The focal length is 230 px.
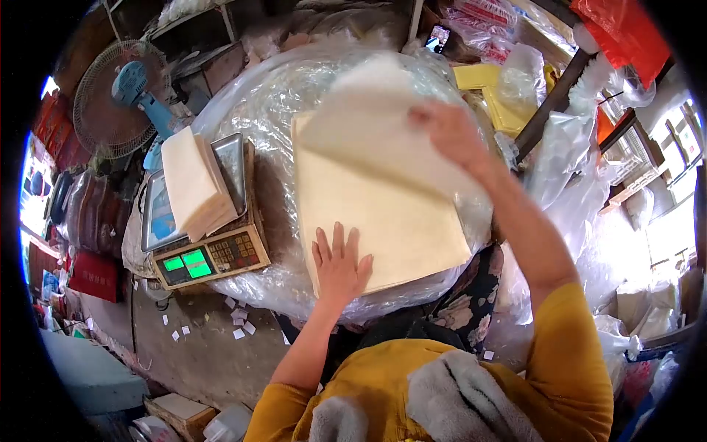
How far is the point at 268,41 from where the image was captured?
0.652 meters

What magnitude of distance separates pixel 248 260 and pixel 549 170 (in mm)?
639

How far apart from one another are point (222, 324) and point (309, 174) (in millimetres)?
833

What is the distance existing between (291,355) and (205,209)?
0.299 m

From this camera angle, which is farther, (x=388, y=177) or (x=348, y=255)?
(x=388, y=177)

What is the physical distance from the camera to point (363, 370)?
32.2cm

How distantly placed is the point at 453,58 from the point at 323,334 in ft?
3.373

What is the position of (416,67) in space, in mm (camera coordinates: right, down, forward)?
(167, -504, 633)

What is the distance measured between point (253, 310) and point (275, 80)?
0.925 metres

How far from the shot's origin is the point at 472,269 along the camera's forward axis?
53.1 cm

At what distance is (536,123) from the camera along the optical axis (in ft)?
1.276

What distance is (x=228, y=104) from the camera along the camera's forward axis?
1.968ft

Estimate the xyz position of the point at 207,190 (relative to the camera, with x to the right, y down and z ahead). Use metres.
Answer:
(-0.281, -0.046, 0.325)

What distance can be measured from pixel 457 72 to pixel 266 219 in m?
0.762

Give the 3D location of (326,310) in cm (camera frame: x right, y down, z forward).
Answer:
(-7.5, 17.1, 38.7)

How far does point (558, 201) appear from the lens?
57.8 centimetres

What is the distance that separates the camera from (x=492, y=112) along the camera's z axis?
527 millimetres

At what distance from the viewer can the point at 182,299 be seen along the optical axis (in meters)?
0.794

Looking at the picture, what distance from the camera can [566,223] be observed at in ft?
1.885
